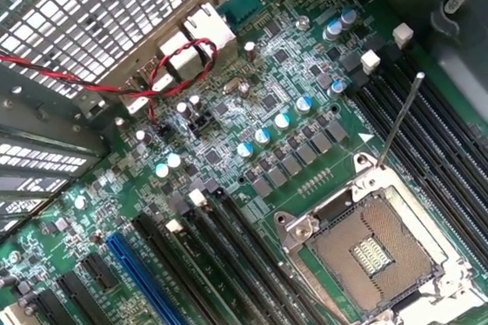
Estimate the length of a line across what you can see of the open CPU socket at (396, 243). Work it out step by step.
True size ~ 6.5 cm
Opposite edges: (340, 288), (431, 217)
Size in pixels = sqrt((431 - 340)**2 + (288 - 217)**2) = 115 px
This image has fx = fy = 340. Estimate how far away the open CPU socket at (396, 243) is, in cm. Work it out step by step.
Distance from the camera = focal length * true size / size in pixels = 340 * 6.5 / 115 = 19.2 cm
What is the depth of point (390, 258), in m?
0.20
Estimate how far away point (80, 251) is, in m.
0.22
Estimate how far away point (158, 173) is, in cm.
20.2
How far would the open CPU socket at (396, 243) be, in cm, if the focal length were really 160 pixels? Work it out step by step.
Distance from the camera = focal length * true size / size in pixels = 160 * 6.5 / 115 = 9.0 cm
